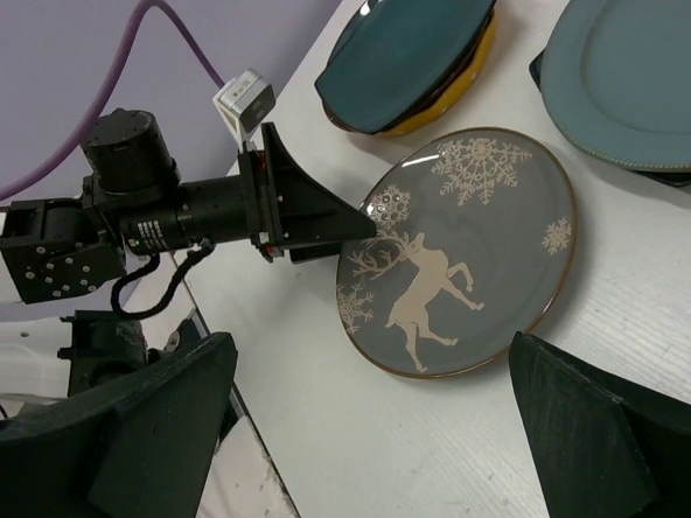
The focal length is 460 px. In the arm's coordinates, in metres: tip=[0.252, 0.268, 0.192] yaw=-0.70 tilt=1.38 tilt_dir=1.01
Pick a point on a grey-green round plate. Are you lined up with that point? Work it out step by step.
Grey-green round plate: pixel (644, 76)
Going straight down, the gripper lands at: (558, 423)
Gap right in the image ≈ 0.105 m
Gap up in the image ≈ 0.210 m
Image right, in the arm's axes = (cos(yaw), sin(yaw)) = (cos(-0.70), sin(-0.70)) = (0.765, -0.644)
Image up, in the arm's axes = (-sin(yaw), cos(yaw)) = (0.644, 0.765)
Move = gap right * image right + gap up * image up = 0.105 * (0.765, -0.644) + 0.210 * (0.644, 0.765) = (0.216, 0.093) m
Goal = tip + move = (0.252, 0.268) + (0.216, 0.093) = (0.468, 0.361) m
Distance to move = sqrt(0.216^2 + 0.093^2) = 0.235 m
Lined up (within 0.02 m)? 0.235 >= 0.02, so no
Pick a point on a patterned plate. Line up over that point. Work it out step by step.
Patterned plate: pixel (465, 265)
Going straight down, the gripper lands at: (558, 423)
Gap right in the image ≈ -0.048 m
Gap up in the image ≈ 0.125 m
Image right, in the arm's axes = (cos(yaw), sin(yaw)) = (cos(-0.70), sin(-0.70)) = (0.765, -0.644)
Image up, in the arm's axes = (-sin(yaw), cos(yaw)) = (0.644, 0.765)
Move = gap right * image right + gap up * image up = -0.048 * (0.765, -0.644) + 0.125 * (0.644, 0.765) = (0.044, 0.127) m
Goal = tip + move = (0.252, 0.268) + (0.044, 0.127) = (0.296, 0.395) m
Distance to move = sqrt(0.044^2 + 0.127^2) = 0.134 m
Lined up before moving (within 0.02 m)? 0.134 >= 0.02, so no
